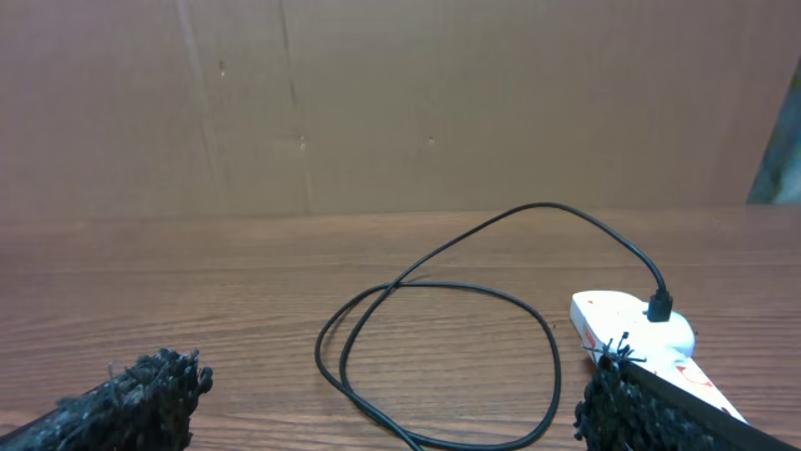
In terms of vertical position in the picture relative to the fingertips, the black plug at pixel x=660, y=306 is further up.
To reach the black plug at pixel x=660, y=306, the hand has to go right.
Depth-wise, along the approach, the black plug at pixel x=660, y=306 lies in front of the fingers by 16.6 cm.
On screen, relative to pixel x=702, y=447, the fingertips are higher.
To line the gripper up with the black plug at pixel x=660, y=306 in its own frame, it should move 18.6 cm to the right and 10.2 cm down.
